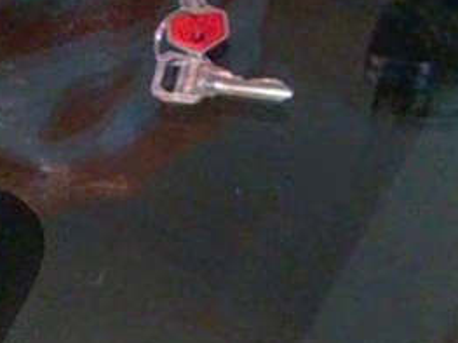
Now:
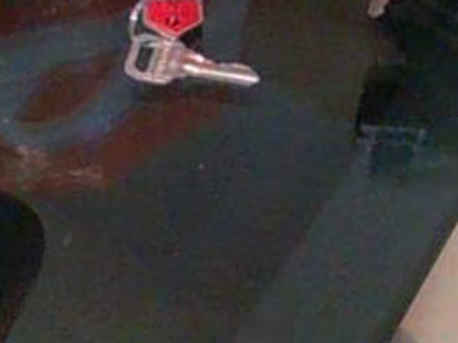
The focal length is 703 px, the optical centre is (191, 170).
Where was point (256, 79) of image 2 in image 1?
[290, 93]
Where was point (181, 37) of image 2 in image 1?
[208, 53]
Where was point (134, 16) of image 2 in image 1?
[159, 35]
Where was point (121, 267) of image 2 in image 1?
[159, 292]
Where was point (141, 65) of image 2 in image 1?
[168, 84]
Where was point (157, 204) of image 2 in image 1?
[192, 224]
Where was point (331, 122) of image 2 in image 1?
[367, 128]
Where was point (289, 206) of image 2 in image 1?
[329, 218]
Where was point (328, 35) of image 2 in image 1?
[357, 37]
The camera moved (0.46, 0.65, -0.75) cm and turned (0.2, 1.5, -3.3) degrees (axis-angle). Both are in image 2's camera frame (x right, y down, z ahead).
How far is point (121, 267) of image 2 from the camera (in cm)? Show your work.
In image 1: (159, 292)
Lens distortion: small
Corrected for the turn = (159, 292) rotated by (-0.2, -1.5, 3.3) degrees = (133, 292)
Shift in y = 292 - 267 = 25 px
Pixels from centre = 292 - 170 = 122 px
Depth = (focal length * move down - pixels from centre * move ahead) / shift = (703 * 0.65 - 122 * (-0.75)) / 25 = (456.95 - (-91.5)) / 25 = 548.45 / 25 = 21.9 cm
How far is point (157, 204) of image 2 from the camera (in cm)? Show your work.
In image 1: (192, 224)
Lens distortion: small
Corrected for the turn = (192, 224) rotated by (-0.2, -1.5, 3.3) degrees = (170, 226)
Shift in y = 226 - 204 = 22 px
Pixels from centre = 226 - 170 = 56 px
Depth = (focal length * move down - pixels from centre * move ahead) / shift = (703 * 0.65 - 56 * (-0.75)) / 22 = (456.95 - (-42)) / 22 = 498.95 / 22 = 22.7 cm
